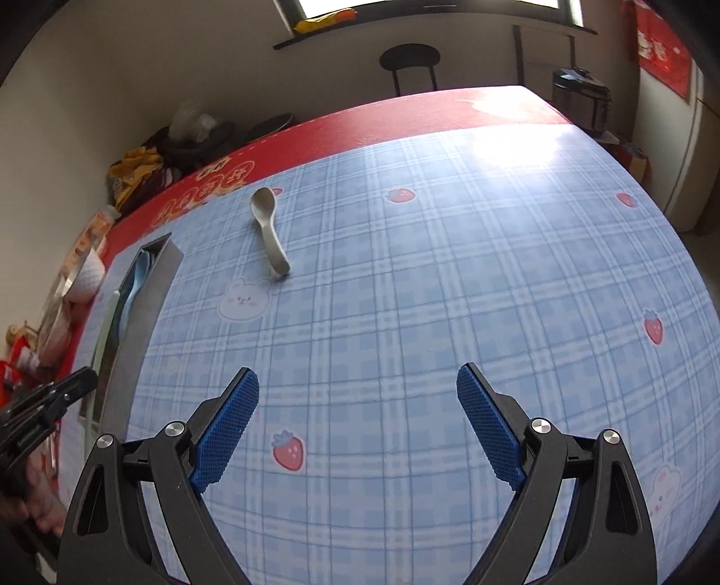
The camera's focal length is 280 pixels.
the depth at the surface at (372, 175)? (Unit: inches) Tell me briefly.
I'd estimate 11.9 inches.
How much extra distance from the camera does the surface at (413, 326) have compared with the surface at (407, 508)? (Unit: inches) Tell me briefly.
That's about 2.5 inches.
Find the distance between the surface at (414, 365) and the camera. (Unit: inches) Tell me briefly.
Somewhere near 6.9 inches.
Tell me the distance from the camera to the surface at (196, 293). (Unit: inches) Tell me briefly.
It's about 11.2 inches away.
